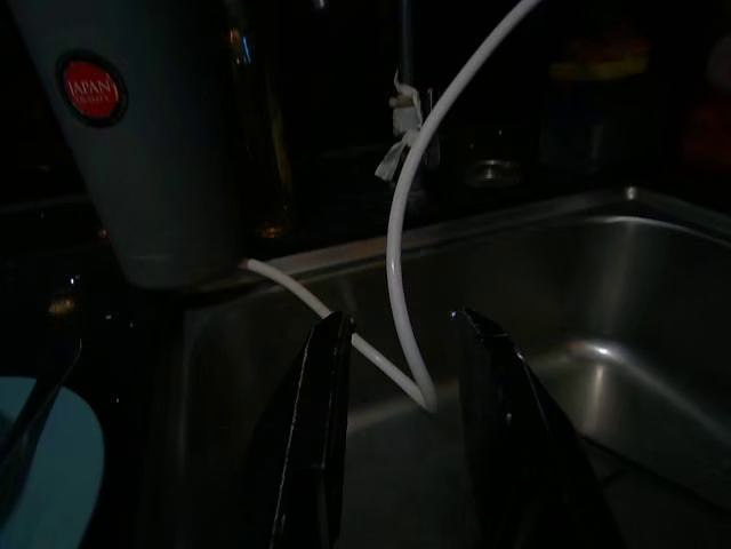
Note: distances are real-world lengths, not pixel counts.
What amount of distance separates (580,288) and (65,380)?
0.478 m

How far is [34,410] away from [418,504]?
31.2cm

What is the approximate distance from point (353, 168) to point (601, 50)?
0.918ft

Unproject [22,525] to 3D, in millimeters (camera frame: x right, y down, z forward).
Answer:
(-141, 106, 190)

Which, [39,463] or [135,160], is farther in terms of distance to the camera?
[135,160]

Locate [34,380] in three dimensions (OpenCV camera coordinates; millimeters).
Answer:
(-185, 63, 257)

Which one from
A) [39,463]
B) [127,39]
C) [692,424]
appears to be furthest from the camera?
[692,424]

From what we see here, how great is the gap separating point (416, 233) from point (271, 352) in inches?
6.82

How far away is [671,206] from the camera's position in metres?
0.488

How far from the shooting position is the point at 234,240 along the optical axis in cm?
38.2

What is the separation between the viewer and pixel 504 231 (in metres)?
0.467

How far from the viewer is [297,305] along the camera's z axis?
0.416 m

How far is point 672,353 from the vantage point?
486 millimetres

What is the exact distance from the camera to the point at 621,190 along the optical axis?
0.517 meters

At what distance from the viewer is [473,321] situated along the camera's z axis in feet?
0.323

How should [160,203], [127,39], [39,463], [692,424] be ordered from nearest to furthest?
[39,463] < [127,39] < [160,203] < [692,424]

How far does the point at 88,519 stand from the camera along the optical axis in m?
0.190

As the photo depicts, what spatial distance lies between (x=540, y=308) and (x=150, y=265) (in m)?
0.390

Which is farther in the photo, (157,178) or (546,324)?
(546,324)

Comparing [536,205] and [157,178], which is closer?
[157,178]

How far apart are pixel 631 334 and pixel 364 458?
1.051 feet

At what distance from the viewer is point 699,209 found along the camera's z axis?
0.463 m

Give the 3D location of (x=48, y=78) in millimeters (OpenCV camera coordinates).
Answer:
(-195, -115, 285)
